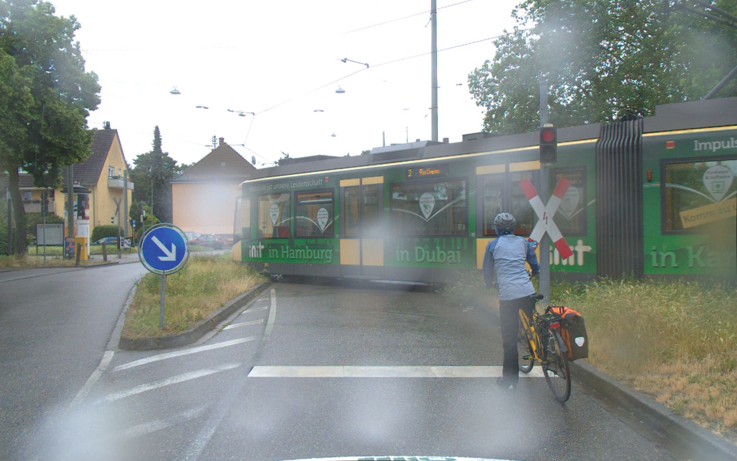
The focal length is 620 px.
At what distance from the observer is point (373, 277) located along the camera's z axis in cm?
1539

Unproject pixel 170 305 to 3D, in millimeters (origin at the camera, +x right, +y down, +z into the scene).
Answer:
(-3450, 1272, 10477)

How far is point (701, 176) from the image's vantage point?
34.9 ft

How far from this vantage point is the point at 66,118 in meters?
27.3

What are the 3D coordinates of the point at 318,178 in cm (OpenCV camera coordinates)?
(-154, -126, 1698)

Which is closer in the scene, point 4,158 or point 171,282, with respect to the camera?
point 171,282

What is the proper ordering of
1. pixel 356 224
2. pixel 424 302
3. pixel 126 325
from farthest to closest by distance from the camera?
1. pixel 356 224
2. pixel 424 302
3. pixel 126 325

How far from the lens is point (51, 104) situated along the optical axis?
91.0ft

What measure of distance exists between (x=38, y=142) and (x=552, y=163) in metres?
27.6

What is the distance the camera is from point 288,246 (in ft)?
57.9

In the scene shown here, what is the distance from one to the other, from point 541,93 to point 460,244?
21.6 m

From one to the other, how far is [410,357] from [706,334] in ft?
10.7

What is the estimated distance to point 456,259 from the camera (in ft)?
44.9

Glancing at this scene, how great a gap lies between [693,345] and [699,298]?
4.44ft

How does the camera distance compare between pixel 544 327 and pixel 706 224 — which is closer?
pixel 544 327

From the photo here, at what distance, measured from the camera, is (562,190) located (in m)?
9.80

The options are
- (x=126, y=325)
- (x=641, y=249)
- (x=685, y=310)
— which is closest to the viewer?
(x=685, y=310)

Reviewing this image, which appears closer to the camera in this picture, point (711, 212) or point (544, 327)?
point (544, 327)

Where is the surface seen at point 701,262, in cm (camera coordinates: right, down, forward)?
(561, 58, 1063)

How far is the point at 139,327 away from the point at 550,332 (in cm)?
548

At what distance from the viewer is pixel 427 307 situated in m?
11.6

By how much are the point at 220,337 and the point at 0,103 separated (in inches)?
872

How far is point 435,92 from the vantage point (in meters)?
26.3
